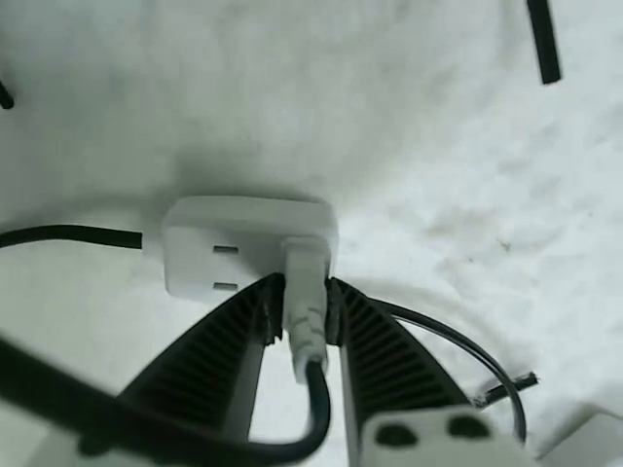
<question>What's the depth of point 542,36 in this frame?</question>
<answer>12.3 cm.</answer>
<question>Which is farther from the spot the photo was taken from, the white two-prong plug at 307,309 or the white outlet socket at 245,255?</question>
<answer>The white outlet socket.</answer>
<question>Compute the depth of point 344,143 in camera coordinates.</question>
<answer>13.9 cm.</answer>
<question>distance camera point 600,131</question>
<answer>13.5 cm.</answer>
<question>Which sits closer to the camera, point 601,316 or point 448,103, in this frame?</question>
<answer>Point 448,103.</answer>
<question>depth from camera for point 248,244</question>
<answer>14.1 cm.</answer>
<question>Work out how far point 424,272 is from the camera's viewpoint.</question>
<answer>16.0 cm.</answer>
